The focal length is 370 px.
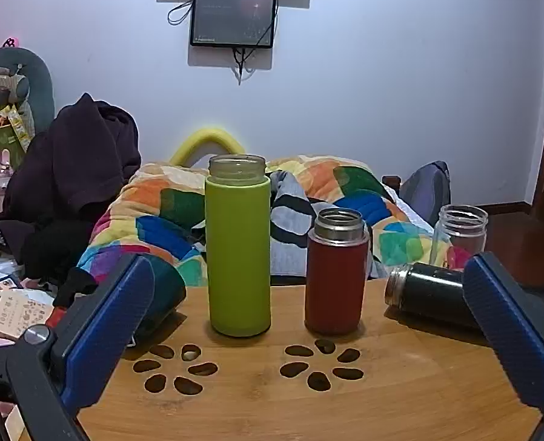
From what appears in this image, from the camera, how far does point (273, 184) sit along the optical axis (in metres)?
0.826

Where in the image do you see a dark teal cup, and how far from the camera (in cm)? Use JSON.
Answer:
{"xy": [167, 291], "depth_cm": 36.9}

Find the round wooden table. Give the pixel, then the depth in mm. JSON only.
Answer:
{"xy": [285, 437], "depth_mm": 255}

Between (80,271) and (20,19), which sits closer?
(80,271)

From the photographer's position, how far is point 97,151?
0.944m

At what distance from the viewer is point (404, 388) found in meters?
0.299

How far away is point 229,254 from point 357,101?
1721 millimetres

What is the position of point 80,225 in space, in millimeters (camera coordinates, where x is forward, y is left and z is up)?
(811, 458, -31)

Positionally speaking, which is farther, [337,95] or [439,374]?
[337,95]

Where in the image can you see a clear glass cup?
[462,232]

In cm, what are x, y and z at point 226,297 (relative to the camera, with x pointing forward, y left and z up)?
(36.4, 4.5, -7.8)

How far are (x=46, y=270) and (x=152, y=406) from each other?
625 millimetres

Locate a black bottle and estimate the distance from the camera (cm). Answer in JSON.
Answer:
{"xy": [431, 294], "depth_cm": 37.0}

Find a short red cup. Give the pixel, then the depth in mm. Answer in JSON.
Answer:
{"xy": [337, 280], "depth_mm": 362}

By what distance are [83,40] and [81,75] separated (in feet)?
0.596

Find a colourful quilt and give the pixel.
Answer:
[340, 195]

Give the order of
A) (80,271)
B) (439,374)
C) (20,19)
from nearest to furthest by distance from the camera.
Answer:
(439,374)
(80,271)
(20,19)

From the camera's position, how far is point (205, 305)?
43.6 cm

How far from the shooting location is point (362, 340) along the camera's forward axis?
1.218 feet

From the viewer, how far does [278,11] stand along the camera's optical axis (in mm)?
1629

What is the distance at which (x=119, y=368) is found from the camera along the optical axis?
1.024 feet

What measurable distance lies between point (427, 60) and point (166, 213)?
5.539 feet

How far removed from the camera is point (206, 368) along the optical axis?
33.0 cm
